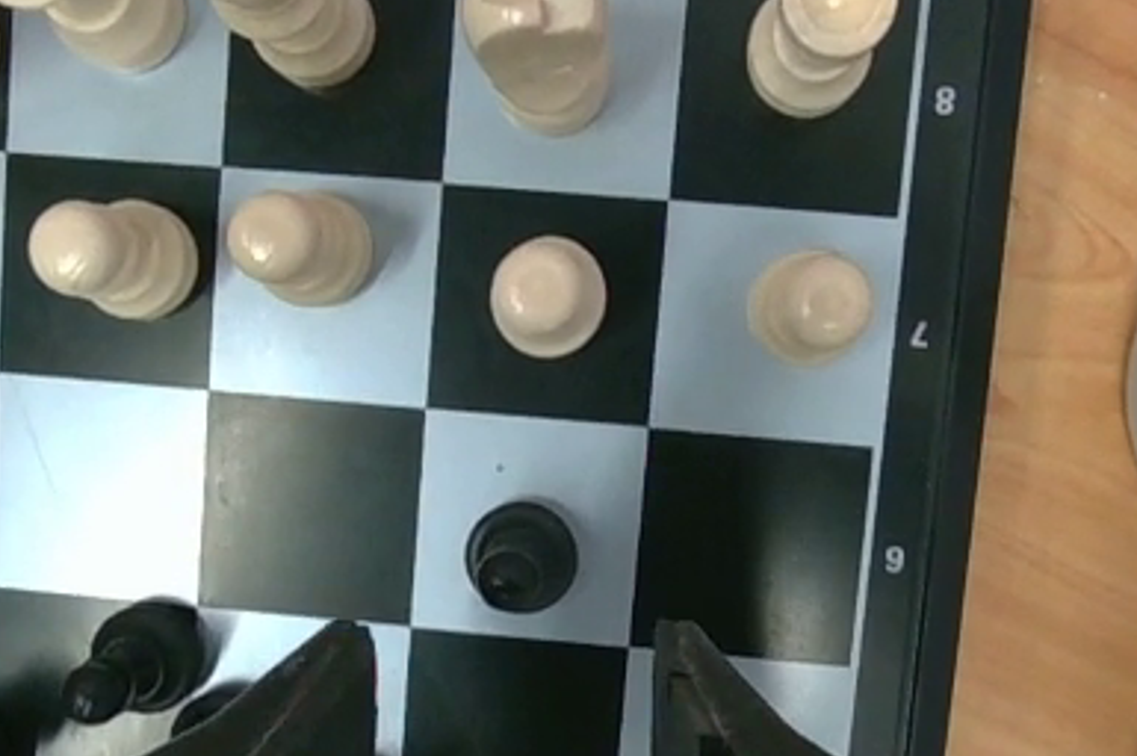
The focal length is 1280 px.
Looking at the black pawn at (524, 556), how wide is it? (in cm) Just the number. -> 1.6
How much distance separates the camera from the board at (4, 468)? (in cm) Just the number. -> 18.6
